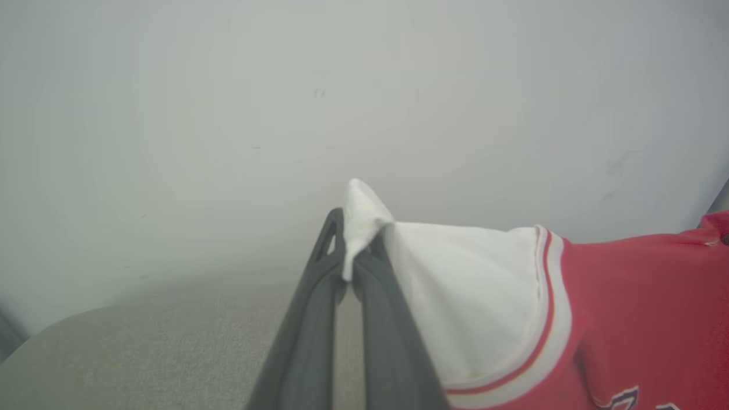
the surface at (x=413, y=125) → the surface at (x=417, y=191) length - 13.8 centimeters
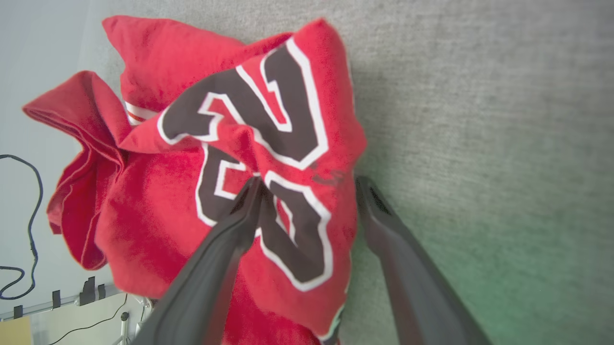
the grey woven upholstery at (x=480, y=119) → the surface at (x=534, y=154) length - 1.8 centimeters
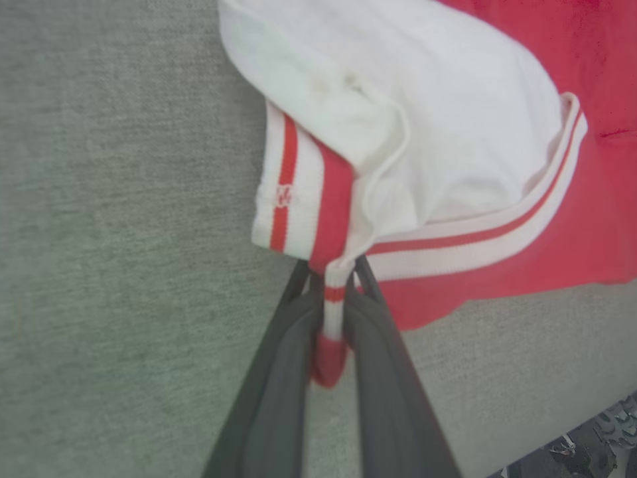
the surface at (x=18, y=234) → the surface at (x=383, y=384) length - 11.0 centimeters
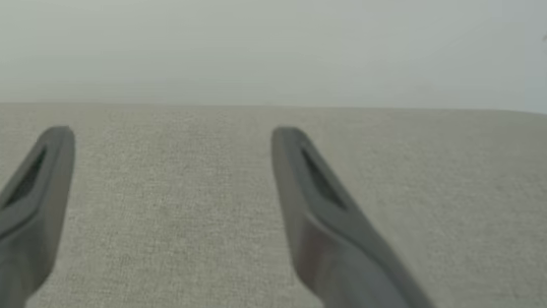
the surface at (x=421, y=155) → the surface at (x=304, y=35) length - 27.4 centimeters
